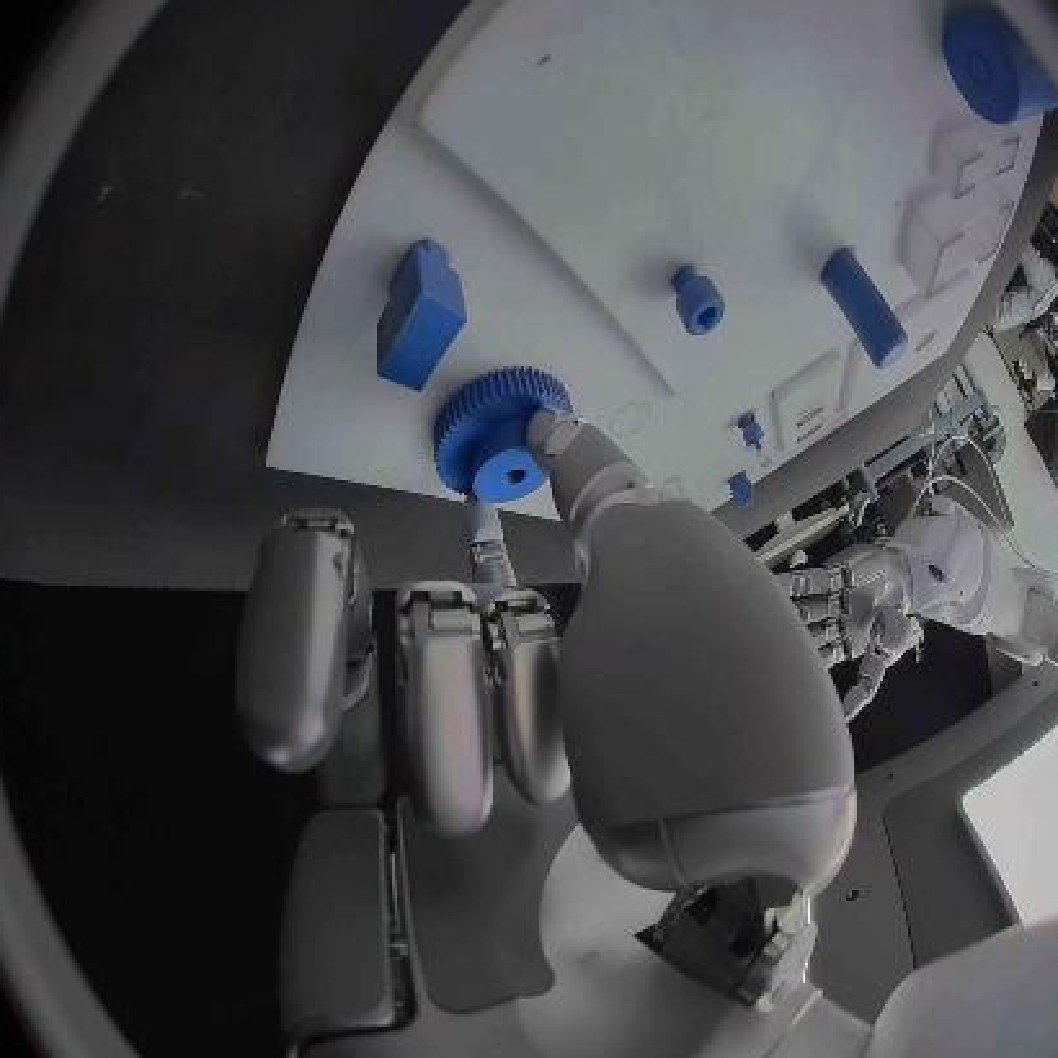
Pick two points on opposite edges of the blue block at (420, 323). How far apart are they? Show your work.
Real span: about 3.0 cm
Endpoints: (400, 385), (445, 248)
Apparent span = sqrt((445 - 400)^2 + (385 - 248)^2) = 144 px
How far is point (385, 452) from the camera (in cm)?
12.5
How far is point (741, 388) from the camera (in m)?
0.18
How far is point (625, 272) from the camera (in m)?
0.08
